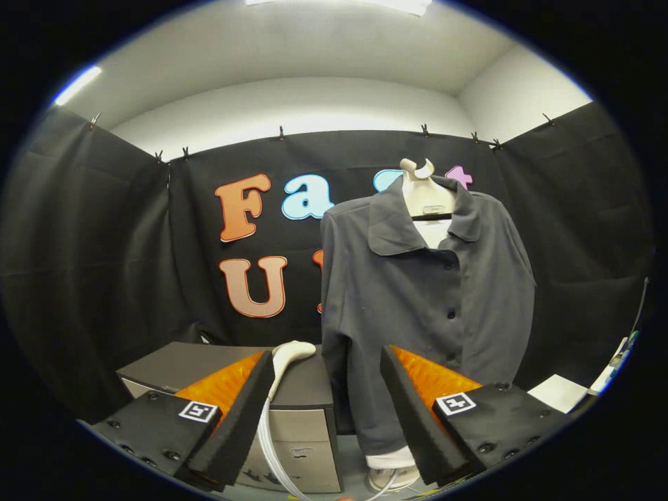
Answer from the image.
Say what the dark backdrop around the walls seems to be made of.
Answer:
It seems to be made of fabric, hung up like curtains with clips along the top.
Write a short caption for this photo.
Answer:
A dark grey collared garment hangs in front of a black backdrop decorated with colourful letters.
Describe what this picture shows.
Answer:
Seen through a round wide-angle lens, two dark gripper fingers with orange inner parts and square markers point towards a dark grey buttoned garment on a pale hanger, with a low drawer cabinet to its left and colourful letters on black curtains behind.
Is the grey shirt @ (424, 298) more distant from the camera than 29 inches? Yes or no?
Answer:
No.
